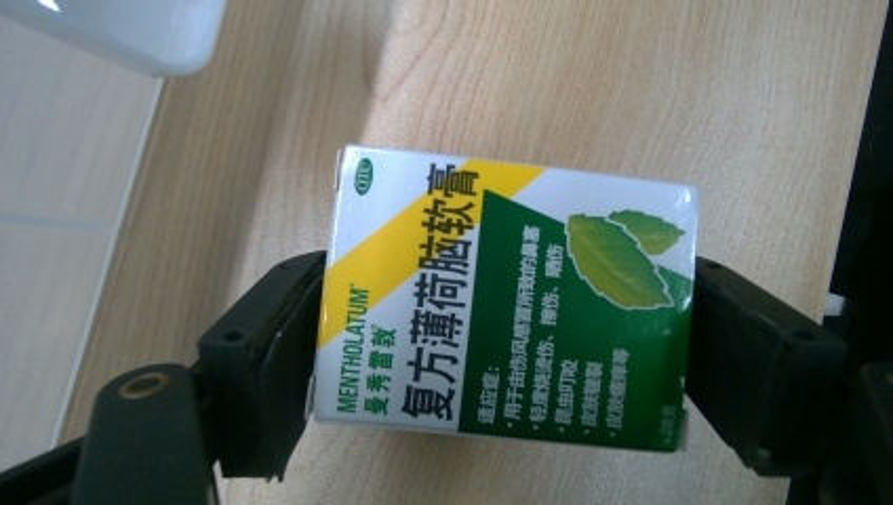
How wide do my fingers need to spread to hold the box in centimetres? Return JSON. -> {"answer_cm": 5.6}
